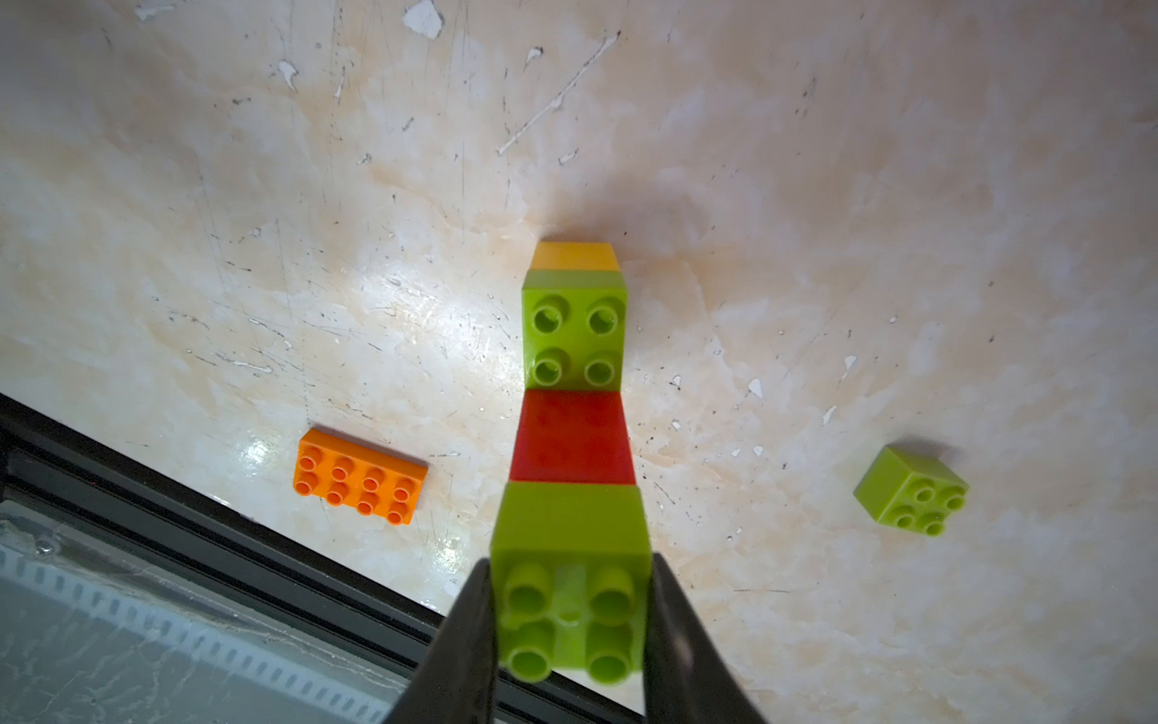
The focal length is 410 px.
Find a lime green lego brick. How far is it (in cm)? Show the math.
Position in the image: (569, 541)
Opposite edges: (492, 580), (649, 585)
Size in pixels = sqrt((649 - 492)**2 + (585 - 580)**2) = 157 px
Actual size ~ 3.1 cm
Depth = focal length * actual size / size in pixels = 410 * 3.1 / 157 = 8.1 cm
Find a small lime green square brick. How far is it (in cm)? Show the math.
Position in the image: (911, 491)
Opposite edges: (890, 525), (935, 459)
Size in pixels = sqrt((935 - 890)**2 + (525 - 459)**2) = 80 px
Actual size ~ 3.9 cm
Depth = focal length * actual size / size in pixels = 410 * 3.9 / 80 = 20.0 cm
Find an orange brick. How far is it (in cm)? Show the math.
Position in the image: (351, 476)
Opposite edges: (297, 458), (417, 499)
Size in pixels = sqrt((417 - 297)**2 + (499 - 458)**2) = 127 px
Actual size ~ 6.2 cm
Depth = focal length * actual size / size in pixels = 410 * 6.2 / 127 = 20.0 cm
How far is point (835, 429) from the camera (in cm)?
20.6
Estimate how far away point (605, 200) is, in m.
0.166
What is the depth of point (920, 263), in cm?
17.4
